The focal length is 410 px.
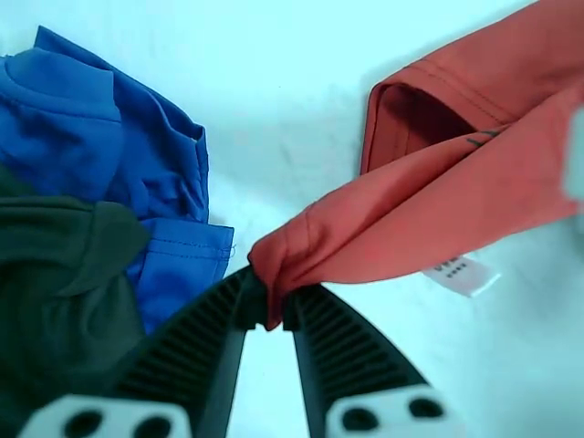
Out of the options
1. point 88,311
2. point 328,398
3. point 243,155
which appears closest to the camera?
point 328,398

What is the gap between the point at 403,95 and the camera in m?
0.20

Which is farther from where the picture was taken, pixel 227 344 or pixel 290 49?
pixel 290 49

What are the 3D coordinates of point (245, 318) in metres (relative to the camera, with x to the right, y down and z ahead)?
(-0.013, 0.029, 0.119)

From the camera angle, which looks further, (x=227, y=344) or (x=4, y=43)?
(x=4, y=43)

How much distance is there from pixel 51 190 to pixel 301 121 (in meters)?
0.12

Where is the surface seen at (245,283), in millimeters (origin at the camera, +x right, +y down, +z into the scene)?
(-14, 19, 123)

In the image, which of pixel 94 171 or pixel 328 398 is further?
pixel 94 171

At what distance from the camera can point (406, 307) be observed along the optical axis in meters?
0.23

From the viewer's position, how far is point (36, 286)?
161 millimetres

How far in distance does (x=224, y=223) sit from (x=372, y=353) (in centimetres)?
14.9

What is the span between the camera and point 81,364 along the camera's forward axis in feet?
0.59

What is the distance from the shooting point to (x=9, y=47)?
0.711 ft

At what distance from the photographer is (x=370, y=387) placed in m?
0.08

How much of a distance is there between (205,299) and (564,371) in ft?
0.74

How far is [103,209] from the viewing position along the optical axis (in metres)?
0.17

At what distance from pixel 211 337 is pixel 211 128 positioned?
0.15m

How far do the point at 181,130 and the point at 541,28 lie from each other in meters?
0.18

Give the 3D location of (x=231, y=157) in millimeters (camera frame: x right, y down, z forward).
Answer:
(-32, -33, 222)

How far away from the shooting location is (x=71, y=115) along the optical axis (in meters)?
0.18

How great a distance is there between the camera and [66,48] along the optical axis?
207 mm

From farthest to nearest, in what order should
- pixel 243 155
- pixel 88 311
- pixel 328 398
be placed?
pixel 243 155
pixel 88 311
pixel 328 398

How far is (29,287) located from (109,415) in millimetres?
115
